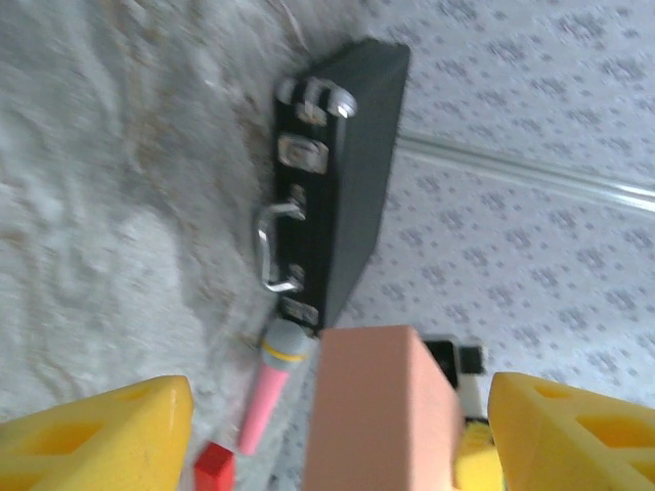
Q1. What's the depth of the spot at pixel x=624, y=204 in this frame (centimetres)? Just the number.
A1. 72.8

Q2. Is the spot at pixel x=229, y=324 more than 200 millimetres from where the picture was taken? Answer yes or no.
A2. yes

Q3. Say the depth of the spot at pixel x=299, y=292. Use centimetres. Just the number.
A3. 43.8

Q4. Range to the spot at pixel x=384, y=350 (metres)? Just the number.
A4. 0.158

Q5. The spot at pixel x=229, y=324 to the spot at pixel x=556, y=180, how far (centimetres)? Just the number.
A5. 66.8

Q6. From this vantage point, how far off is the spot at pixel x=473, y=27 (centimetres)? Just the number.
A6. 46.7

